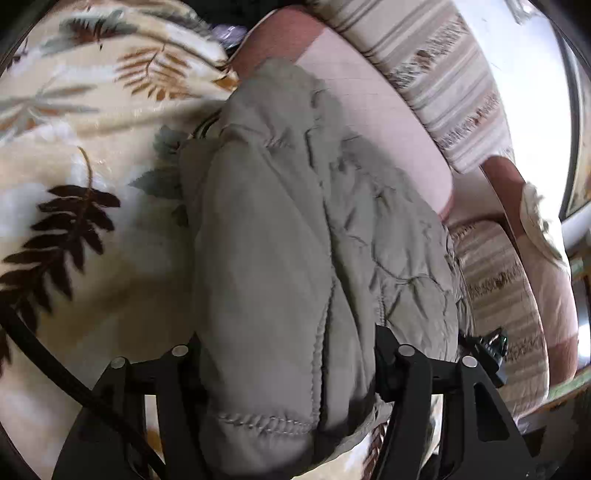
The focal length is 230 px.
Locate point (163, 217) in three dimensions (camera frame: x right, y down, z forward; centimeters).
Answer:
(-9.7, -2.2, 14.9)

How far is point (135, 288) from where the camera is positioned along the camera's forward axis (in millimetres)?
117

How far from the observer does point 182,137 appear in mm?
189

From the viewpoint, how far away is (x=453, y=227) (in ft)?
2.29

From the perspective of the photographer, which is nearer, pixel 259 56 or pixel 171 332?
pixel 171 332

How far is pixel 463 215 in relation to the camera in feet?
2.21

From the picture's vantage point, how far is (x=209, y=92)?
24.1 cm

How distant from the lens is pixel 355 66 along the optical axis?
32.9cm

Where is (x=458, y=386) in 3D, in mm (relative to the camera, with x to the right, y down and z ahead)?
(57, 48, 52)

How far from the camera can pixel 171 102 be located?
0.17m

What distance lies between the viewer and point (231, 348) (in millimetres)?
60

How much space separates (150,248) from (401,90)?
56.4cm

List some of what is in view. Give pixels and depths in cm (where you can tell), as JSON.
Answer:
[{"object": "black cable", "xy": [55, 369]}, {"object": "pink sofa seat", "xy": [369, 96], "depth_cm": 36.9}, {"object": "grey padded jacket", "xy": [296, 229]}, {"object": "leaf-print blanket", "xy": [92, 155]}]

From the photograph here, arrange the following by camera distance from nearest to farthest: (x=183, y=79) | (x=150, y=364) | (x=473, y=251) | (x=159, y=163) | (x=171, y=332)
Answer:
(x=150, y=364) < (x=171, y=332) < (x=159, y=163) < (x=183, y=79) < (x=473, y=251)

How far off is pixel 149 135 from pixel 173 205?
0.08 metres

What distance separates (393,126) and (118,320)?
557 millimetres

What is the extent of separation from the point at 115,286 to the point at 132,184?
79mm

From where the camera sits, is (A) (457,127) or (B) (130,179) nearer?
(B) (130,179)
